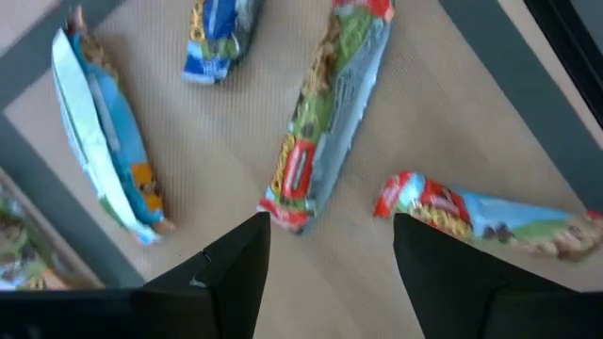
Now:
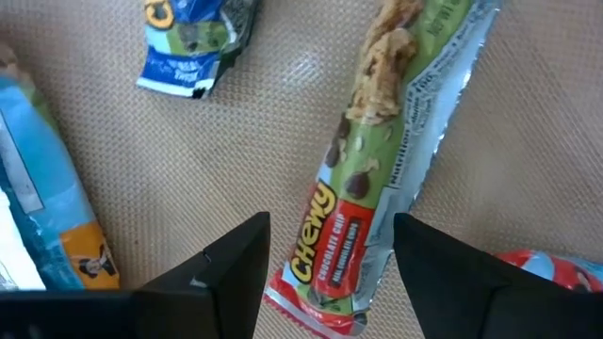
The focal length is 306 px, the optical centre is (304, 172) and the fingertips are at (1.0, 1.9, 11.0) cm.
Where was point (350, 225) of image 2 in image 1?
[302, 154]
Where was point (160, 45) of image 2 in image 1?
[196, 52]
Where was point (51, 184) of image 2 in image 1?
[126, 136]
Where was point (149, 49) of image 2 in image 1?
[188, 54]
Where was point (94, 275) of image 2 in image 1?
[148, 193]
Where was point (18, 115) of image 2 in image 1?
[111, 93]
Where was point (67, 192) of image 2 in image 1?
[134, 142]
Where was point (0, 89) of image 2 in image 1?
[101, 77]
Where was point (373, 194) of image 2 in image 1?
[316, 135]
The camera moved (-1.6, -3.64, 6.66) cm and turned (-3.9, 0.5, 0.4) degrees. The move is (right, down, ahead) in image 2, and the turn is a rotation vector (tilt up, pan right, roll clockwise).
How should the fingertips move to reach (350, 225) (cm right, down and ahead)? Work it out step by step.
In image 1: (302, 154)
Lens distortion: small
With the camera's turn undone = (302, 154) rotated by (3.9, -0.5, -0.4) degrees = (299, 133)
Disparity in y = 133 - 225 = -92 px
Pixels from centre = 133 - 172 = -39 px
Depth = (focal length * move down - pixels from centre * move ahead) / disparity = (306 * (-3.64) - (-39) * 6.66) / (-92) = (-1113.84 - (-259.74)) / (-92) = -854.1 / (-92) = 9.3 cm
Right of the camera = (x - centre x) * depth / focal length = (350 - 304) * 9.3 / 306 = 1.4 cm
Down from the camera = (y - centre y) * depth / focal length = (225 - 172) * 9.3 / 306 = 1.6 cm
Offset = (right, down, depth) - fingertips = (1.4, 1.6, 9.3) - (1.0, 1.9, 11.0) = (0.4, -0.3, -1.7) cm
Between the fingers? yes
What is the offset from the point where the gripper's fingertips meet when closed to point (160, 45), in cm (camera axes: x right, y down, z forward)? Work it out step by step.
In image 1: (196, 52)
Lens distortion: small
With the camera's turn undone = (196, 52) rotated by (3.9, -0.5, -0.4) degrees = (189, 28)
Disparity in x = 189 - 160 = 29 px
Pixels from centre = 189 - 304 = -115 px
Depth = (focal length * move right - pixels from centre * move ahead) / disparity = (306 * (-1.6) - (-115) * 6.66) / 29 = (-489.6 - (-765.9)) / 29 = 276.3 / 29 = 9.5 cm
Right of the camera = (x - centre x) * depth / focal length = (160 - 304) * 9.5 / 306 = -4.5 cm
Down from the camera = (y - centre y) * depth / focal length = (45 - 172) * 9.5 / 306 = -3.9 cm
Offset = (right, down, depth) - fingertips = (-4.5, -3.9, 9.5) - (1.0, 1.9, 11.0) = (-5.5, -5.8, -1.5) cm
Between the fingers? no
